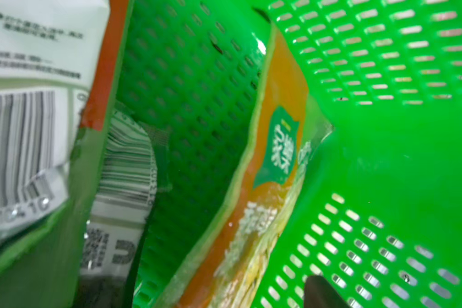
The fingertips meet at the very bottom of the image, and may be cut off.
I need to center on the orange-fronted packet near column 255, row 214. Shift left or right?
Right.

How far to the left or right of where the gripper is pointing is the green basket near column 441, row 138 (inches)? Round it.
4 inches right.

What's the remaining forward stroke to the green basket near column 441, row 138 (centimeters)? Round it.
6 centimeters.

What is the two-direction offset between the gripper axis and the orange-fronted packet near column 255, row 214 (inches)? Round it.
1 inch right, 1 inch up.

